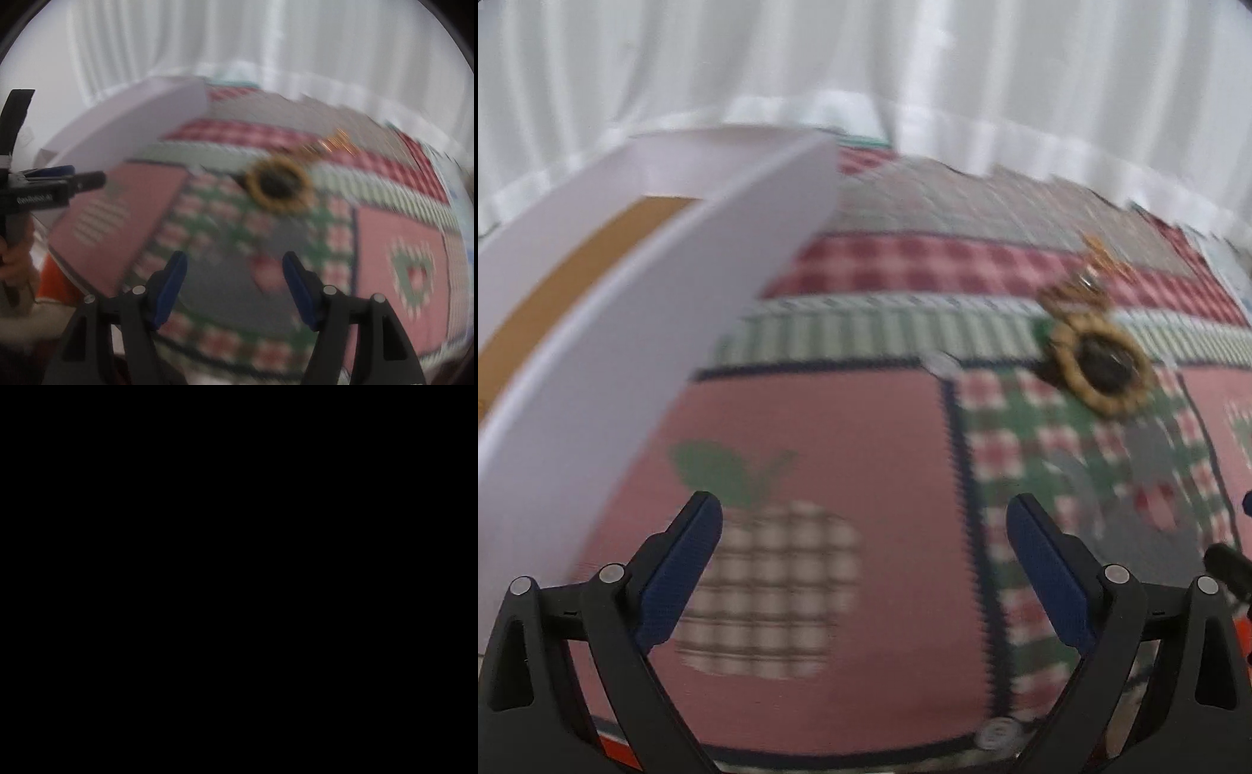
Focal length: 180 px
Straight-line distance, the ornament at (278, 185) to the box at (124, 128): 30 centimeters.
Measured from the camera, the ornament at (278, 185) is 22 centimeters away.
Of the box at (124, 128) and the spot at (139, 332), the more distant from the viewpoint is the box at (124, 128).
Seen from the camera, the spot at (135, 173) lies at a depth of 29 centimeters.
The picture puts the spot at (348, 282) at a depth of 16 centimeters.
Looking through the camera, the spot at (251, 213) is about 23 centimeters away.
